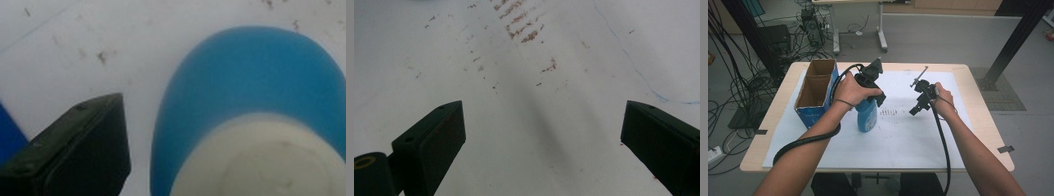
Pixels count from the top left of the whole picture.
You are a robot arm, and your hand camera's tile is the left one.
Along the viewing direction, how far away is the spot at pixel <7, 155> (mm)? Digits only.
245
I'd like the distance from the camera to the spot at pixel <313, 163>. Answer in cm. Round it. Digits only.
5
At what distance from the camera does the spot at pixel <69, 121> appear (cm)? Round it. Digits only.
9
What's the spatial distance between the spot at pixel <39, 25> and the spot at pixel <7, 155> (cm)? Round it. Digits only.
9
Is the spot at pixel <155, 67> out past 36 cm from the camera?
No
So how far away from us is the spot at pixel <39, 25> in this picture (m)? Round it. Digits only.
0.26
